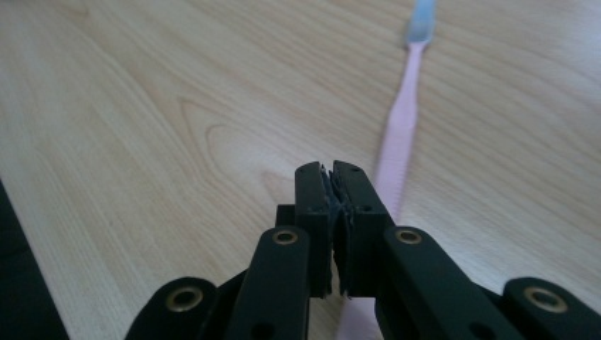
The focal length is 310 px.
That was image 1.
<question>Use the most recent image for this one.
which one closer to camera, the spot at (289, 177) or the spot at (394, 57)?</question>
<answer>spot at (289, 177)</answer>
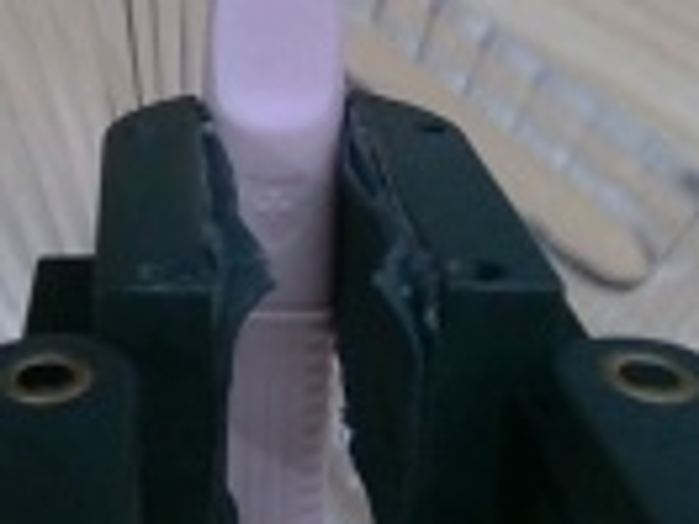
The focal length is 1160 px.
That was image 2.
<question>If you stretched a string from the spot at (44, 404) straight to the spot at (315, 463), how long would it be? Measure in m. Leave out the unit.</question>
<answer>0.037</answer>
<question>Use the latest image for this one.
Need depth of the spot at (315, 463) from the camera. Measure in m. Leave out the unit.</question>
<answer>0.100</answer>
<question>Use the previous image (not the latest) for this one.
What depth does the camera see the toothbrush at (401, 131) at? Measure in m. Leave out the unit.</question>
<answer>0.143</answer>
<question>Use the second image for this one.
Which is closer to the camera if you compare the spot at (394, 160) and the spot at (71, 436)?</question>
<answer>spot at (71, 436)</answer>
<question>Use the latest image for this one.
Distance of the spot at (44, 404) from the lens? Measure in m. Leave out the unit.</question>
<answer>0.067</answer>
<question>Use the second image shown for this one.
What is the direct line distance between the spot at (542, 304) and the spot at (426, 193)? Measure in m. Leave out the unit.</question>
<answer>0.014</answer>
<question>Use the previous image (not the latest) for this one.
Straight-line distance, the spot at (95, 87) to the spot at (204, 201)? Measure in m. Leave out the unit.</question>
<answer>0.120</answer>
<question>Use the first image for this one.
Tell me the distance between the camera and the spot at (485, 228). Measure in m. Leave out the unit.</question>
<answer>0.117</answer>
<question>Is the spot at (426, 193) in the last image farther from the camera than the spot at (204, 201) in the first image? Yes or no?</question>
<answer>no</answer>
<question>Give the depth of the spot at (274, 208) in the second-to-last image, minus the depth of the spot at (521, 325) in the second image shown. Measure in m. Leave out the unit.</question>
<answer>0.056</answer>
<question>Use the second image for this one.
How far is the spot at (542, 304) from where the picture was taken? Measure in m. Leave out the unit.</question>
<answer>0.078</answer>
